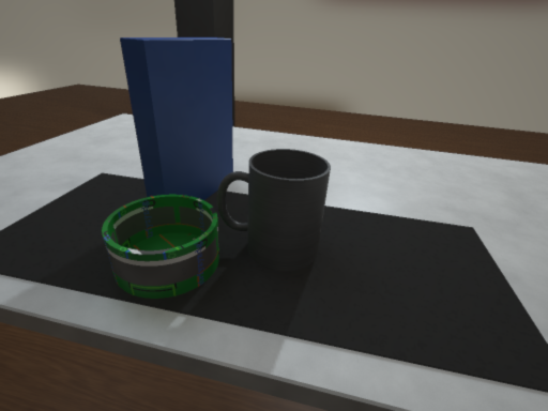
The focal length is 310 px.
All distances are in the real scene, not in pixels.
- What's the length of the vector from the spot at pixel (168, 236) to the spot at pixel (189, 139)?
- 12.9 cm
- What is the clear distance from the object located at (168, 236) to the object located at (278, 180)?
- 0.6 cm
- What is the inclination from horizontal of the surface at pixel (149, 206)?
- 89 degrees
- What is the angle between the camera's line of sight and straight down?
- 60 degrees
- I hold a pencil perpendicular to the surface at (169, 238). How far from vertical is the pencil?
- 2 degrees
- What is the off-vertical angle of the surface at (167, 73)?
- 0 degrees
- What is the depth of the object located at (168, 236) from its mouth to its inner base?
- 5.3 cm
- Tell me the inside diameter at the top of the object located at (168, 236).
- 10.5 cm
